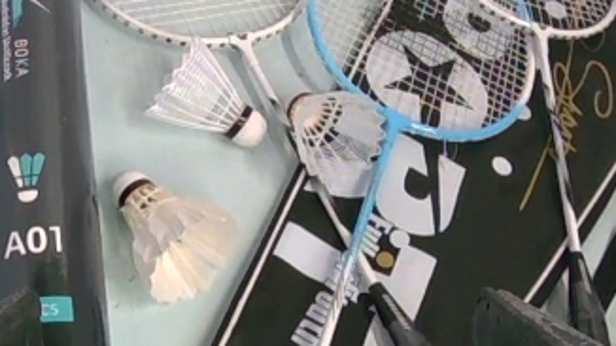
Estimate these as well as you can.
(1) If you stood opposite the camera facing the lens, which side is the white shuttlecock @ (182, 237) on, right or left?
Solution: Right
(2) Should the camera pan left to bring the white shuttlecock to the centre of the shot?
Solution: Yes
